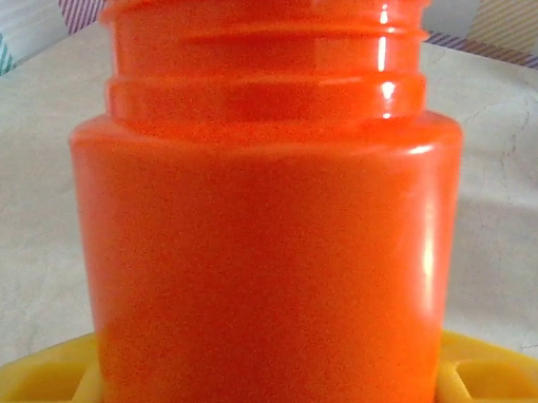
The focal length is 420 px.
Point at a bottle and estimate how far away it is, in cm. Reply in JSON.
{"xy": [268, 207], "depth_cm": 4.6}
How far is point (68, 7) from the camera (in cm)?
52.8
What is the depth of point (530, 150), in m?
0.406
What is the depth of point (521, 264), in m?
0.311
